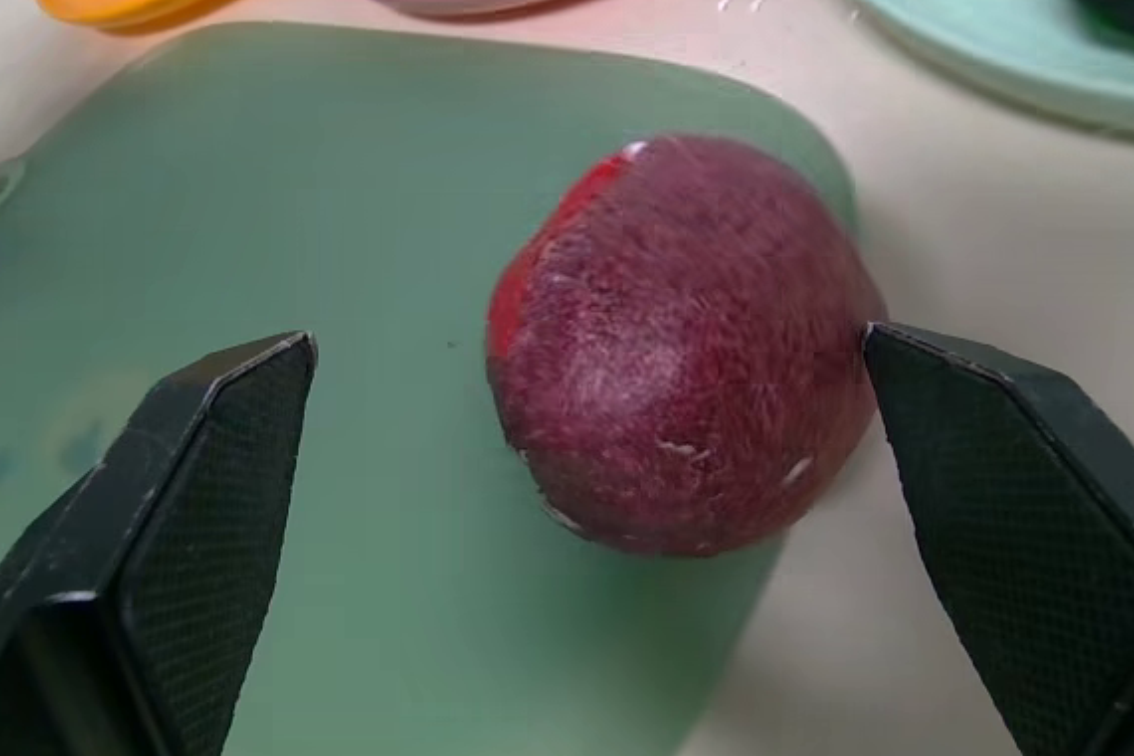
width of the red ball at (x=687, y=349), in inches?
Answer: Looks like 2.0 inches.
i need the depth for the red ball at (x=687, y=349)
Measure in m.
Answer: Depth: 0.094 meters.
